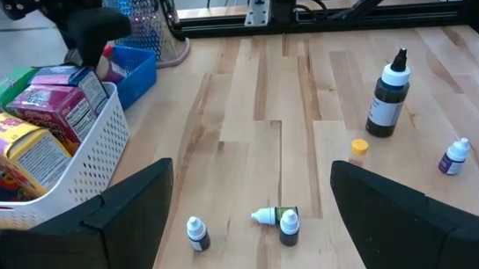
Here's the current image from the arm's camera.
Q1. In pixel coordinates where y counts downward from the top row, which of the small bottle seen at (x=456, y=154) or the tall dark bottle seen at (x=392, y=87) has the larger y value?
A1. the small bottle

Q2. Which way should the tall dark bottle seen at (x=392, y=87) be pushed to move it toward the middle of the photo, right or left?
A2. left

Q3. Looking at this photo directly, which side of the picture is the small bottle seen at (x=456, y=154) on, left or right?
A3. right

